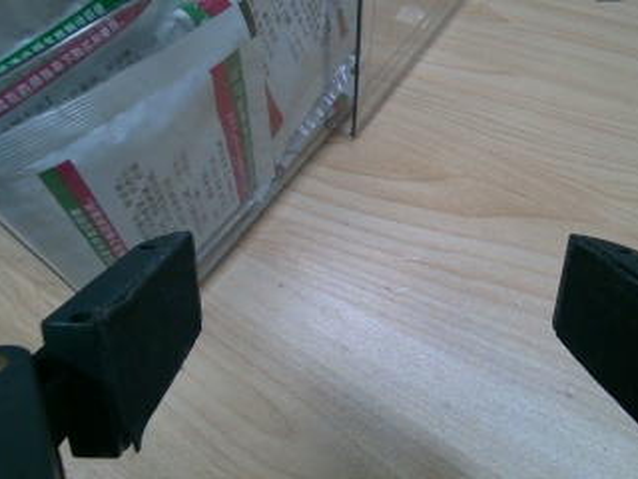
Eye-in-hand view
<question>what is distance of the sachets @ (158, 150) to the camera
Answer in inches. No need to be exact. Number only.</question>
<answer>5</answer>
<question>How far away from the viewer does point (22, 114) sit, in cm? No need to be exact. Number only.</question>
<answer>9</answer>
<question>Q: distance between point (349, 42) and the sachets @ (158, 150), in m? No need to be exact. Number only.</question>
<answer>0.10</answer>
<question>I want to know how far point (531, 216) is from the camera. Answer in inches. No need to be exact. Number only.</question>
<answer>7</answer>
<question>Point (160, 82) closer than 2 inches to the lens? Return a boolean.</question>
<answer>false</answer>
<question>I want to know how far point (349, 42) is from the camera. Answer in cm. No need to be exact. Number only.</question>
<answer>18</answer>
